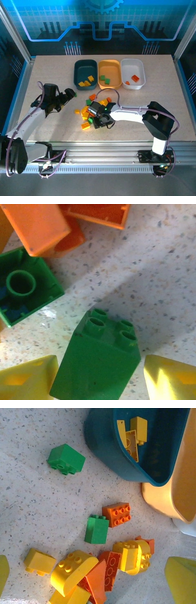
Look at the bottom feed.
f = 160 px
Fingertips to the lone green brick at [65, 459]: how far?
approximately 12.0 cm
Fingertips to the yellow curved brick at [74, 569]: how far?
approximately 11.4 cm
